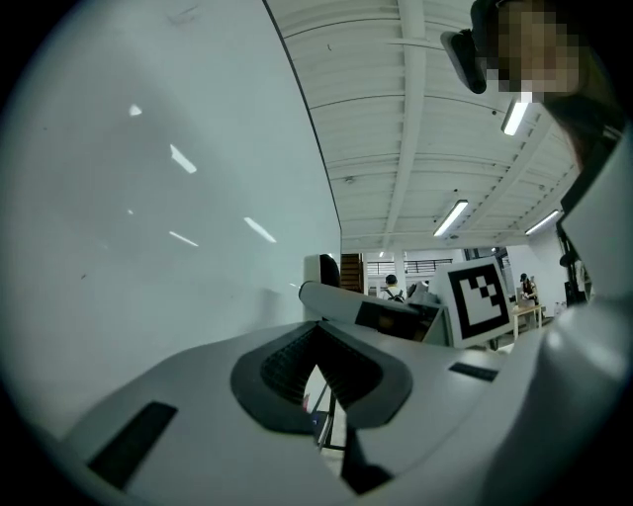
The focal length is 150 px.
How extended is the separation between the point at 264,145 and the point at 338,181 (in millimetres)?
1759

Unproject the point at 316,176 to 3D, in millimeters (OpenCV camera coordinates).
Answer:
(-4, -232, 430)

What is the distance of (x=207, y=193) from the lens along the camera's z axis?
0.11 m

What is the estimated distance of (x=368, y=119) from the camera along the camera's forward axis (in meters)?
1.00

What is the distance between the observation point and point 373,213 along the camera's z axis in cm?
232.0

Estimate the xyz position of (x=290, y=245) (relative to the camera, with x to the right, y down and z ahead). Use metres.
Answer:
(-0.049, -0.011, 0.270)

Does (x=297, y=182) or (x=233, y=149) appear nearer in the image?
(x=233, y=149)

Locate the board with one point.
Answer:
[148, 199]

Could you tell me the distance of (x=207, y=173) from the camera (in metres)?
0.11

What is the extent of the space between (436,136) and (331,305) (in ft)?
6.02

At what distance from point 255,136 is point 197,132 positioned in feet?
0.30

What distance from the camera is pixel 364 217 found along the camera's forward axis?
95.97 inches

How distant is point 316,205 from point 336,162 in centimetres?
137.4

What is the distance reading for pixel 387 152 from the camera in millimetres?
1296

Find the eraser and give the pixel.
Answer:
(323,270)

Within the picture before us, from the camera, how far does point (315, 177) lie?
42.4 centimetres

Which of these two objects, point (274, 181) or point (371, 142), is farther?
point (371, 142)

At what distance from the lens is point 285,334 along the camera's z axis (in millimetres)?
82

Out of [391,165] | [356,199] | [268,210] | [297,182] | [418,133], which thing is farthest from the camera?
[356,199]
